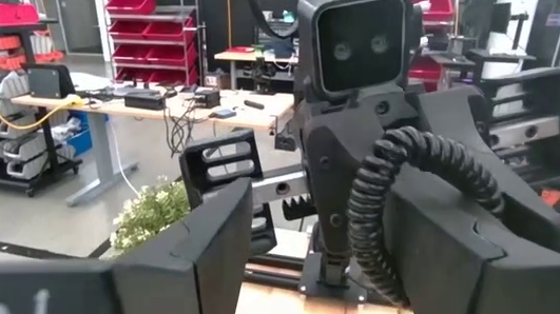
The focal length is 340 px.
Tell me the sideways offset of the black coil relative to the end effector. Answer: 2.8 centimeters right.
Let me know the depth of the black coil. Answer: Around 8.8 centimeters.
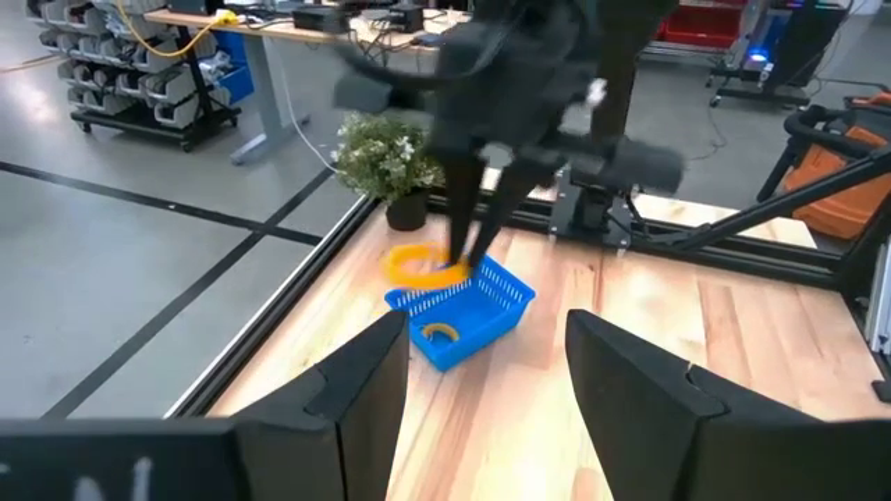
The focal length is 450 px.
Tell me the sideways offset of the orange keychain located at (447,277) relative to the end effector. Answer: 1.2 centimeters left.
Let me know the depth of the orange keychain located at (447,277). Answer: Around 27.2 centimeters.
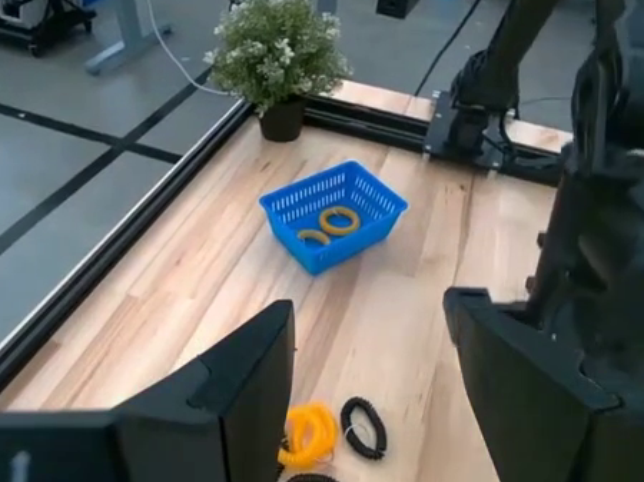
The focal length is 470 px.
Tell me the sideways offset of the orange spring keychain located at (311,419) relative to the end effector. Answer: 3.4 centimeters left.
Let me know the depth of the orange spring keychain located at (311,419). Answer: Around 43.1 centimeters.
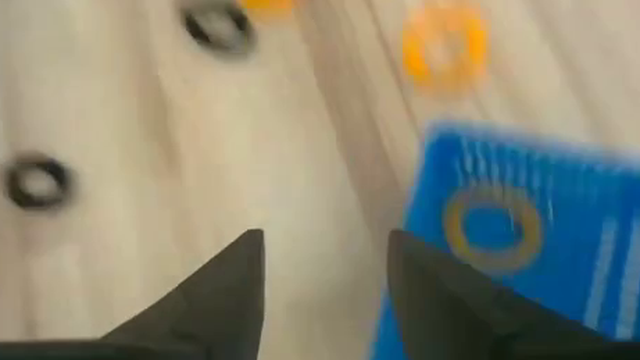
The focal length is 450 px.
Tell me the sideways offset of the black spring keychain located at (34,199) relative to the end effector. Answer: 20.5 centimeters left.
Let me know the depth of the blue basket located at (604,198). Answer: Around 22.2 centimeters.
